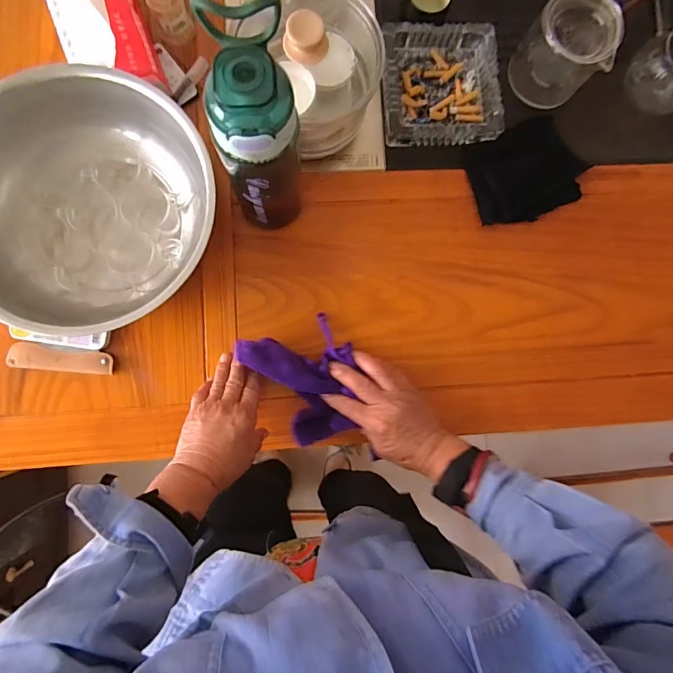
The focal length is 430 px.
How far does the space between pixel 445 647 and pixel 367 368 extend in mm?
301

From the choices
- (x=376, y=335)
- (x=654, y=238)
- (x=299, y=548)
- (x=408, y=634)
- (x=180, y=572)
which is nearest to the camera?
(x=408, y=634)

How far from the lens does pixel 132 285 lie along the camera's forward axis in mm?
520

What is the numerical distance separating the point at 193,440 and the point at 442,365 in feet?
1.011

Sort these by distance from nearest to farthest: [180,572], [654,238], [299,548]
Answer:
[180,572] → [299,548] → [654,238]

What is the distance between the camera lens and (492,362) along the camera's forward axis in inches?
21.67

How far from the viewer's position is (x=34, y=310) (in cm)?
48.6

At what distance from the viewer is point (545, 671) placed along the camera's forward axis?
0.215m

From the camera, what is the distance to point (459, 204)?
0.559m

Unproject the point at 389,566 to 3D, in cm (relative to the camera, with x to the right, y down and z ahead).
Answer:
(5.0, 21.6, 40.4)

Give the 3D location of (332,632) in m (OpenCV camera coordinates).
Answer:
(-0.002, 0.164, 0.238)

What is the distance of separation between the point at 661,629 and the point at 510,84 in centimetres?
62.9

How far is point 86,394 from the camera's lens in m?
0.504

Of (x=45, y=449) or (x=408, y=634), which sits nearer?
(x=408, y=634)

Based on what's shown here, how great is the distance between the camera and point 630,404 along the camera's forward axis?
1.893 ft

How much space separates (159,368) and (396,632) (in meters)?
0.387

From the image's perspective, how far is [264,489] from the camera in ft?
3.052

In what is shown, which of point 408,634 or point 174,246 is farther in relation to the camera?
point 174,246

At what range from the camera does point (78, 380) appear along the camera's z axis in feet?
1.651

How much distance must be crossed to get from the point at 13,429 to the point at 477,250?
607 millimetres

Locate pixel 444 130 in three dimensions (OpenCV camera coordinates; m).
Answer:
(0.139, -0.266, 0.545)

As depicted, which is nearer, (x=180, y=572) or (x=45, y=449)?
(x=180, y=572)

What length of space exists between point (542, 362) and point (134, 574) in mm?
500
